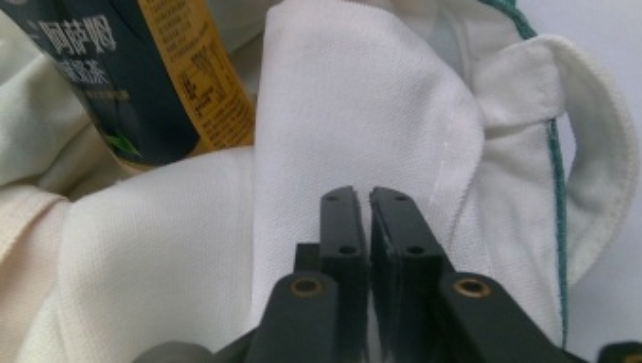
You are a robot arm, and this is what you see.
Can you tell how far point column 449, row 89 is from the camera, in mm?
110
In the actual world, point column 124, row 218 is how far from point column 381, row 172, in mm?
69
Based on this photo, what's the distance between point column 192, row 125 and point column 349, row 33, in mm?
59
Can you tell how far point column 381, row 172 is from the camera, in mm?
101
